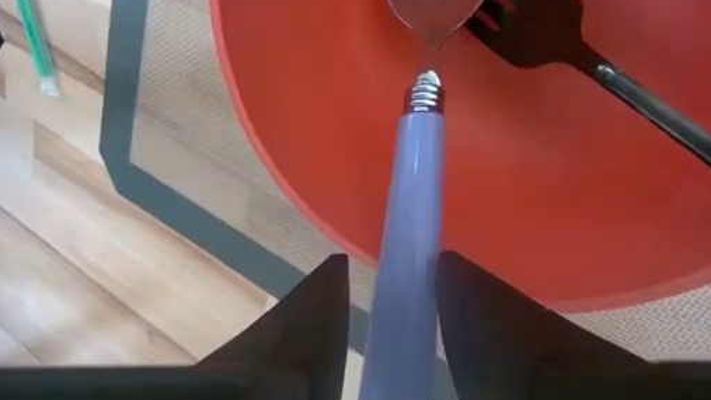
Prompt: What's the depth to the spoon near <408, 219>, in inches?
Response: Its depth is about 4 inches.

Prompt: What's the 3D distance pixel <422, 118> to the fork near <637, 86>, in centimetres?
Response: About 5 centimetres apart.

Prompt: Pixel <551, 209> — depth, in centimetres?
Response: About 13 centimetres.

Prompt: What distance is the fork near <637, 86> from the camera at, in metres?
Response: About 0.10 metres.

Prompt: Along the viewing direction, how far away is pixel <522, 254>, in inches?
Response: Its depth is about 5 inches.

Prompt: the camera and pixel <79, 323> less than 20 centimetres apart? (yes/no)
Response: No

